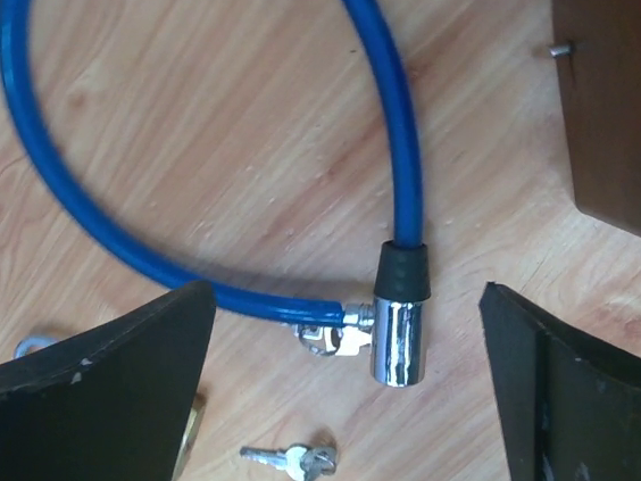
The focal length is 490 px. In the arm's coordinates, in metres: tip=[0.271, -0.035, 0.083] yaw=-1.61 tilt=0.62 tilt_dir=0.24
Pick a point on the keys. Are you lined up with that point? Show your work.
Keys: at (293, 459)
Going straight down, the gripper lands at: (381, 230)
Offset right in the image ~ -0.049 m
Offset up in the image ~ -0.132 m
Image right, in the arm's axes = (cos(yaw), sin(yaw)) = (cos(-1.61), sin(-1.61)) = (-0.039, -0.999)
Image up, in the arm's axes = (-sin(yaw), cos(yaw)) = (0.999, -0.039)
Move = offset right * image right + offset up * image up = -0.049 * (-0.039, -0.999) + (-0.132) * (0.999, -0.039) = (-0.130, 0.054) m
New position = tip + move = (0.271, -0.035) + (-0.130, 0.054) = (0.141, 0.019) m
Distance to move = sqrt((-0.130)**2 + 0.054**2) = 0.141 m
Lined up (within 0.02 m)? 0.141 >= 0.02, so no
